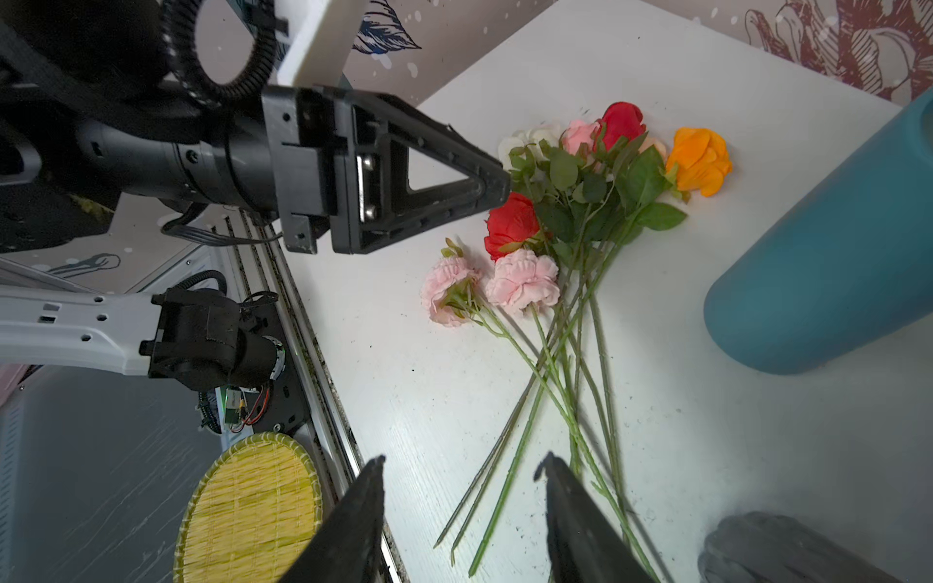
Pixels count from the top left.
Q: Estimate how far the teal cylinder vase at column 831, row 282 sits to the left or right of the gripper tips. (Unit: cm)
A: Right by 21.8 cm
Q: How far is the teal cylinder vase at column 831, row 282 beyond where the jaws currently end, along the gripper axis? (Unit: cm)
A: Around 10.9 cm
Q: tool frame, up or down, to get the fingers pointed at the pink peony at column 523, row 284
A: Down
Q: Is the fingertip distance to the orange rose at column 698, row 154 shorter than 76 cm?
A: Yes
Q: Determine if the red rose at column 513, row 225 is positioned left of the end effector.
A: No
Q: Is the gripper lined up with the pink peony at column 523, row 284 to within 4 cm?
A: No
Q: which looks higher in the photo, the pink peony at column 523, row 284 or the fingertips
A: The pink peony at column 523, row 284
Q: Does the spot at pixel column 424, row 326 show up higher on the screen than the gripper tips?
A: Yes
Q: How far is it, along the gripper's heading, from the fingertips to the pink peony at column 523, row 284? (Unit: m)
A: Around 0.243 m
